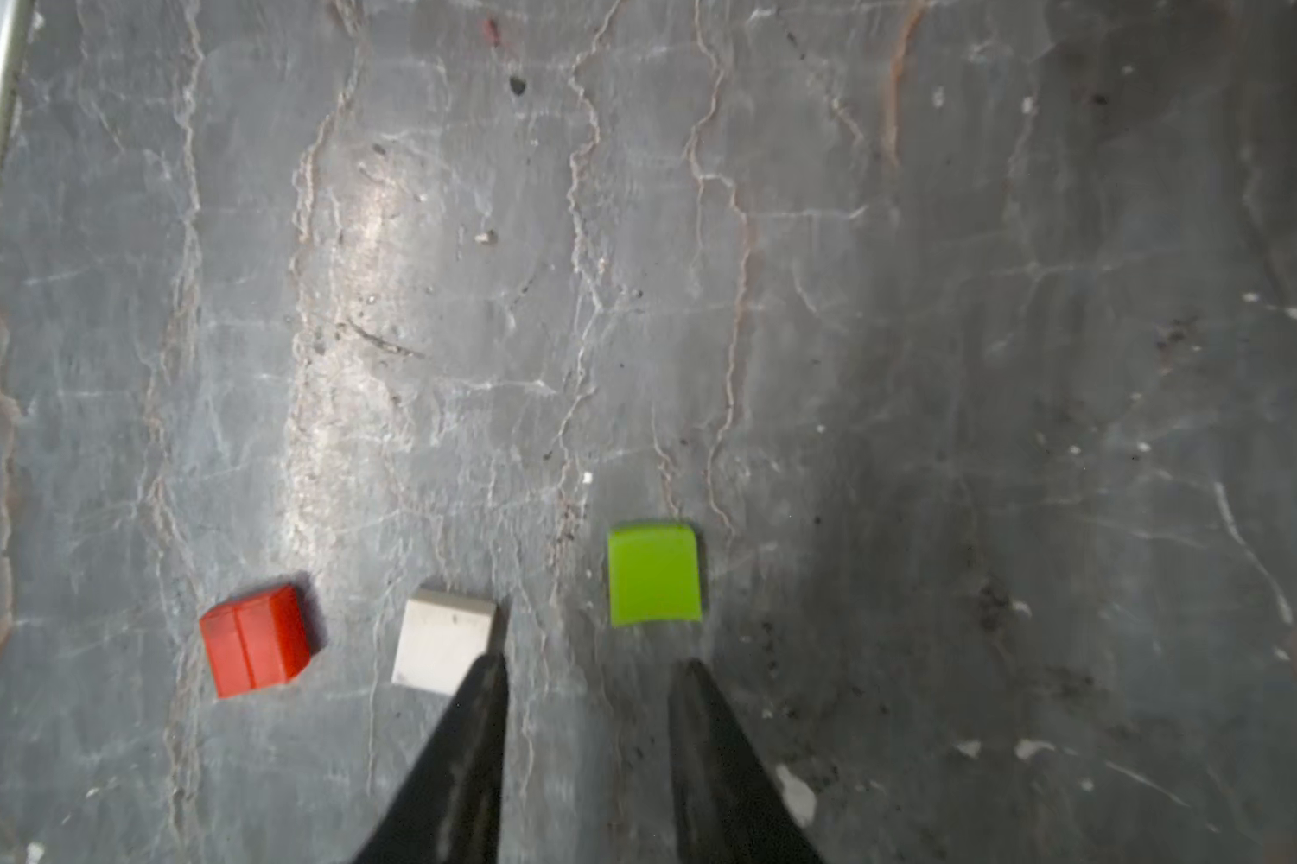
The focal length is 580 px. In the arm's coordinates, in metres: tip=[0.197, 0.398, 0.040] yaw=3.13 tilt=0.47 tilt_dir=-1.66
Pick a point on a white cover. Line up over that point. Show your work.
White cover: pixel (445, 637)
Where the gripper would land: (598, 609)
Gap right in the picture ≈ -0.031 m
Gap up in the picture ≈ -0.003 m
Picture right, in the arm's axes = (cos(yaw), sin(yaw)) = (cos(3.13), sin(3.13)) = (-1.000, 0.012)
Picture up, in the arm's axes = (-sin(yaw), cos(yaw)) = (-0.012, -1.000)
Move = gap right × picture right + gap up × picture up = -0.031 × (-1.000, 0.012) + (-0.003) × (-0.012, -1.000) = (0.031, 0.003) m
Target = tip + move = (0.197, 0.398) + (0.031, 0.003) = (0.228, 0.401) m
Distance to move = √(0.031² + 0.003²) = 0.031 m
Lined up before the move (within 0.02 m)? 0.031 ≥ 0.02, so no
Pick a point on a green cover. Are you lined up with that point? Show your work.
Green cover: pixel (655, 573)
Where the gripper would land: (598, 609)
Gap right in the picture ≈ 0.012 m
Gap up in the picture ≈ 0.009 m
Picture right, in the arm's axes = (cos(yaw), sin(yaw)) = (cos(3.13), sin(3.13)) = (-1.000, 0.012)
Picture up, in the arm's axes = (-sin(yaw), cos(yaw)) = (-0.012, -1.000)
Move = gap right × picture right + gap up × picture up = 0.012 × (-1.000, 0.012) + 0.009 × (-0.012, -1.000) = (-0.012, -0.009) m
Target = tip + move = (0.197, 0.398) + (-0.012, -0.009) = (0.185, 0.389) m
Distance to move = √((-0.012)² + (-0.009)²) = 0.015 m
Lined up (within 0.02 m)? 0.015 < 0.02, so yes
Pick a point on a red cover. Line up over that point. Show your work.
Red cover: pixel (254, 640)
Where the gripper would land: (598, 609)
Gap right in the picture ≈ -0.069 m
Gap up in the picture ≈ -0.004 m
Picture right, in the arm's axes = (cos(yaw), sin(yaw)) = (cos(3.13), sin(3.13)) = (-1.000, 0.012)
Picture up, in the arm's axes = (-sin(yaw), cos(yaw)) = (-0.012, -1.000)
Move = gap right × picture right + gap up × picture up = -0.069 × (-1.000, 0.012) + (-0.004) × (-0.012, -1.000) = (0.069, 0.003) m
Target = tip + move = (0.197, 0.398) + (0.069, 0.003) = (0.266, 0.401) m
Distance to move = √(0.069² + 0.003²) = 0.069 m
Lined up before the move (within 0.02 m)? 0.069 ≥ 0.02, so no
